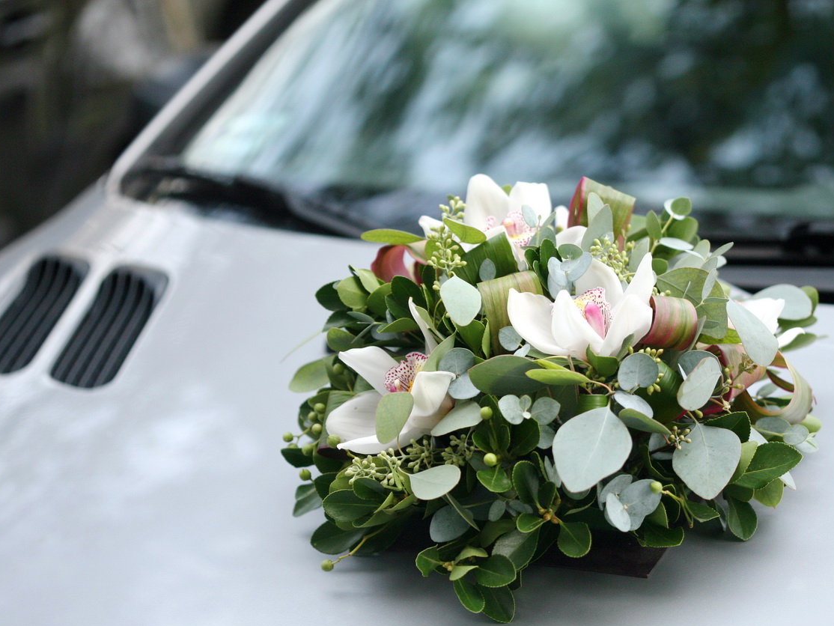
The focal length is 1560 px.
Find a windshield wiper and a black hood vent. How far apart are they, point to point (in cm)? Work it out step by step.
Windshield wiper: at (238, 195), depth ≈ 136.9 cm
Black hood vent: at (109, 328), depth ≈ 127.1 cm
Gap in the image plane ≈ 14.7 cm
Depth gap = 136.9 - 127.1 = 9.8 cm
Distance = √(gap in the image plane² + depth gap²) = √(14.7² + 9.8²) = 17.7 cm
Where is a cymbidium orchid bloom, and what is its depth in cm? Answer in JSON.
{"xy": [507, 213], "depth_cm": 103.8}
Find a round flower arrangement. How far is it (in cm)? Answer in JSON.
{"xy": [544, 388], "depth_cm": 92.5}
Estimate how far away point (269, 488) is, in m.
1.092
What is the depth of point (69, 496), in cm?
109.5
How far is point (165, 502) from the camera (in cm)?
108.0
